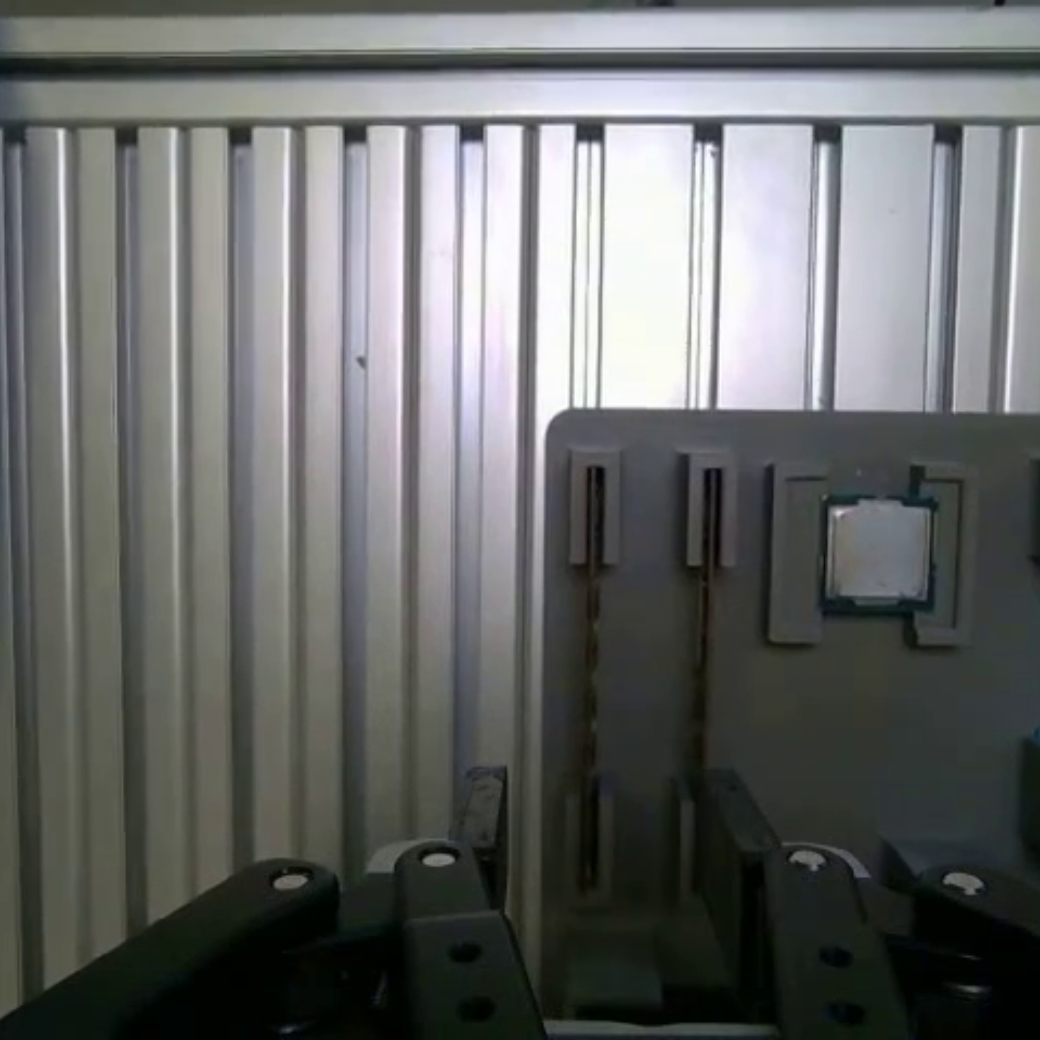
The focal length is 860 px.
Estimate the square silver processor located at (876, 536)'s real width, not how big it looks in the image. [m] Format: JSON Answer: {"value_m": 0.033}
